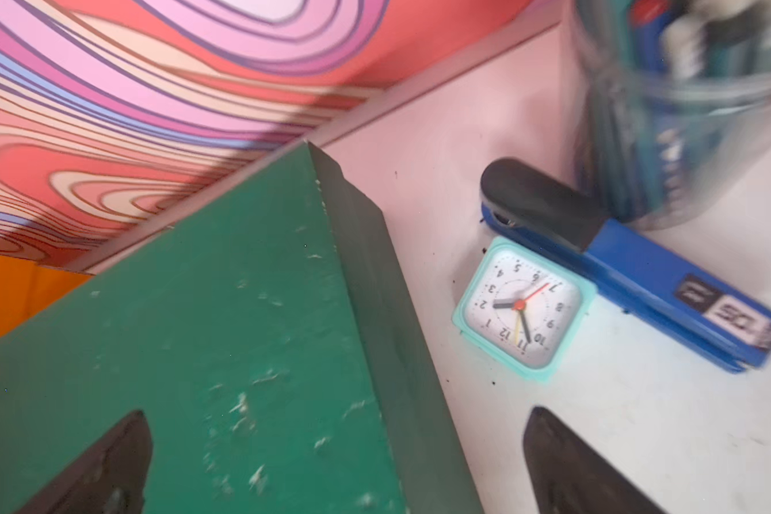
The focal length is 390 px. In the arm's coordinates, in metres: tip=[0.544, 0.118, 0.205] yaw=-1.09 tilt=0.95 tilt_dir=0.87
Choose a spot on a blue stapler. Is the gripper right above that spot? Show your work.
Blue stapler: pixel (644, 278)
Going straight down, the gripper lands at: (479, 402)
Gap right in the picture ≈ 0.092 m
Gap up in the picture ≈ 0.056 m
Picture right, in the arm's axes = (cos(yaw), sin(yaw)) = (cos(-1.09), sin(-1.09)) = (0.462, -0.887)
Picture up, in the arm's axes = (-sin(yaw), cos(yaw)) = (0.887, 0.462)
Move = gap right × picture right + gap up × picture up = 0.092 × (0.462, -0.887) + 0.056 × (0.887, 0.462) = (0.092, -0.056) m
Target = tip + move = (0.544, 0.118) + (0.092, -0.056) = (0.636, 0.062) m
Length of the move = √(0.092² + (-0.056)²) = 0.108 m
Lined up (within 0.02 m)? 0.108 ≥ 0.02, so no
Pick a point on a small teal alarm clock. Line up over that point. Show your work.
Small teal alarm clock: pixel (517, 308)
Going straight down, the gripper lands at: (479, 402)
Gap right in the picture ≈ 0.032 m
Gap up in the picture ≈ 0.049 m
Picture right, in the arm's axes = (cos(yaw), sin(yaw)) = (cos(-1.09), sin(-1.09)) = (0.462, -0.887)
Picture up, in the arm's axes = (-sin(yaw), cos(yaw)) = (0.887, 0.462)
Move = gap right × picture right + gap up × picture up = 0.032 × (0.462, -0.887) + 0.049 × (0.887, 0.462) = (0.058, -0.006) m
Target = tip + move = (0.544, 0.118) + (0.058, -0.006) = (0.602, 0.112) m
Length of the move = √(0.058² + (-0.006)²) = 0.058 m
Lined up to begin with (within 0.02 m)? 0.058 ≥ 0.02, so no
